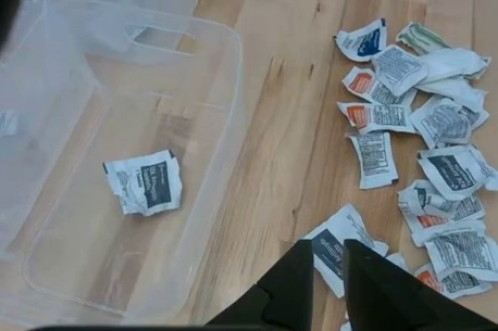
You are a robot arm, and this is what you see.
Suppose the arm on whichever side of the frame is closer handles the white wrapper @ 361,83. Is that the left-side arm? no
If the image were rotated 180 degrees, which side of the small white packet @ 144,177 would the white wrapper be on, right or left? left
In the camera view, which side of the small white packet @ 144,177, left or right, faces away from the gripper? left
